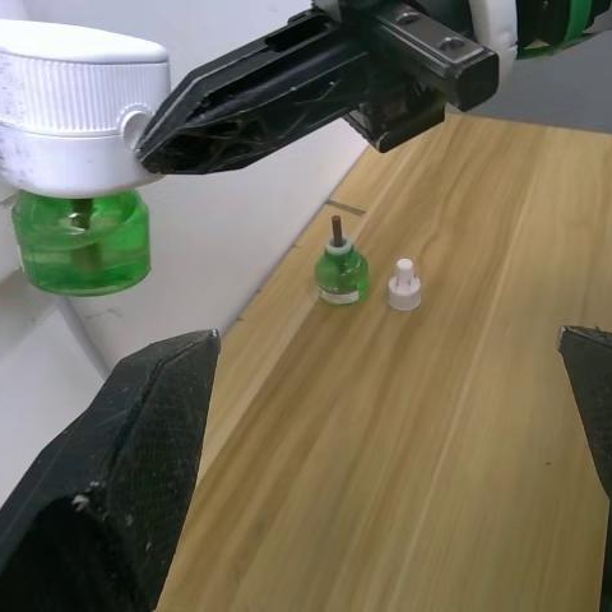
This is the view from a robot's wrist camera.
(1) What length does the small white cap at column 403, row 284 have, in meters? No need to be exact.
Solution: 0.04
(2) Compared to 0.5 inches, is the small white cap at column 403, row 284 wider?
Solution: Yep.
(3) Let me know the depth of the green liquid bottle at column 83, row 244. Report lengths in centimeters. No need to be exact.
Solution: 16
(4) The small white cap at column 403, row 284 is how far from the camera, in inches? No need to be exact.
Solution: 16
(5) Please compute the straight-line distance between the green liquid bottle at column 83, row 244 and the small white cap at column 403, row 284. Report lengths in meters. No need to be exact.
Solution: 0.28
